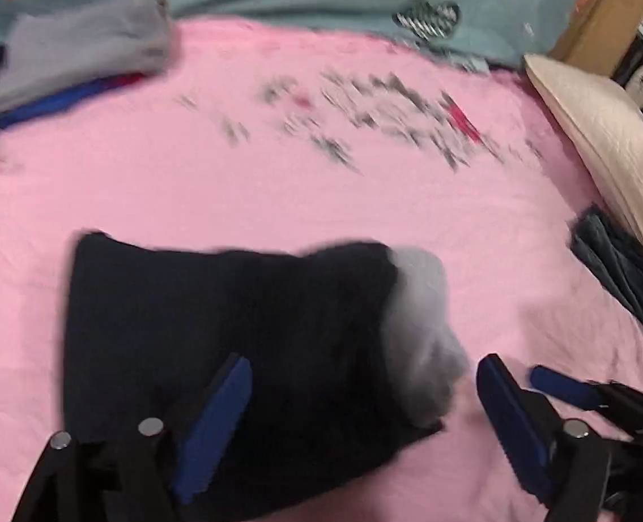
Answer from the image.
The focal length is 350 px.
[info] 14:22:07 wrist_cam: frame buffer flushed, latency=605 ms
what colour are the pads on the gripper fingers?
the pads on the gripper fingers are dark blue.
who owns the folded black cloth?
can't tell from the photo
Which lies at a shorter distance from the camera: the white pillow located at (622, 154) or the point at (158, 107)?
the point at (158, 107)
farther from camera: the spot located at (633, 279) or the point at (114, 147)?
the spot located at (633, 279)
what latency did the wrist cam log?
605 ms
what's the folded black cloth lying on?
a pink sheet with a floral pattern
